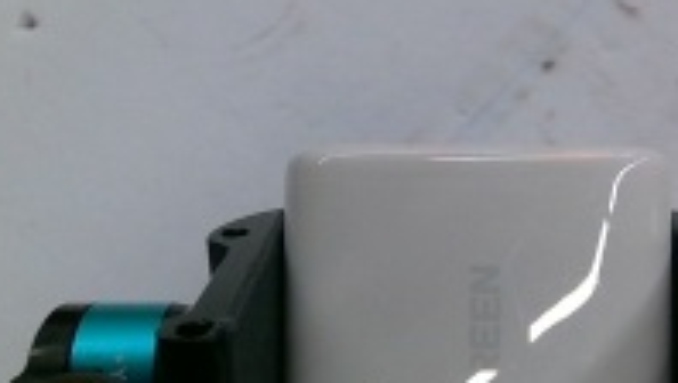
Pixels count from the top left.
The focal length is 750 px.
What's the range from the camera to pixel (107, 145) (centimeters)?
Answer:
21.1 cm
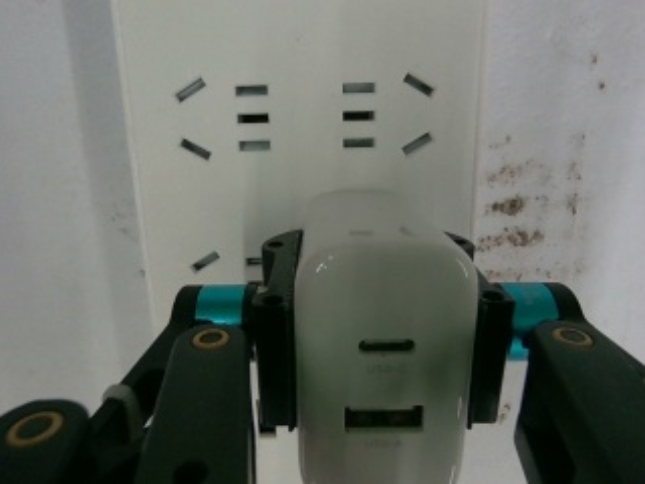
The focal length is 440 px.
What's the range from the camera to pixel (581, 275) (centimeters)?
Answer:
14.8 cm
